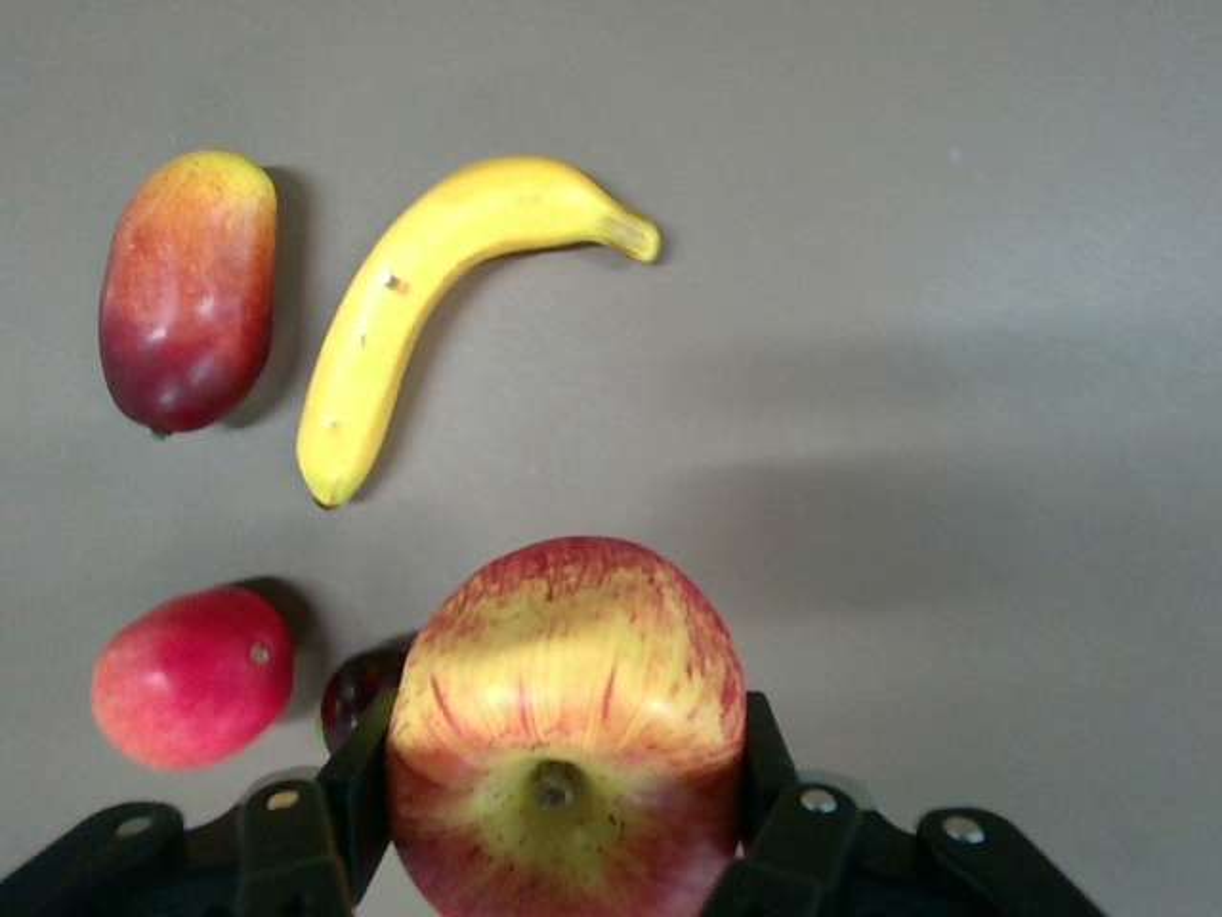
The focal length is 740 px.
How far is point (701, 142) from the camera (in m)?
0.324
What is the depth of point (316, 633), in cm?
36.3
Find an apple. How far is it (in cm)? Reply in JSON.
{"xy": [564, 717], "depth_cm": 11.8}
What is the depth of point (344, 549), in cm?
35.7
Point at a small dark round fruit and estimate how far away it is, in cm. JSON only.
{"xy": [350, 690], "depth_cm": 31.6}
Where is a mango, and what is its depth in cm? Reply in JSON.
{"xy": [186, 287], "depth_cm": 29.4}
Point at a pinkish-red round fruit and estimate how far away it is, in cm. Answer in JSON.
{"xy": [193, 673], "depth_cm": 30.0}
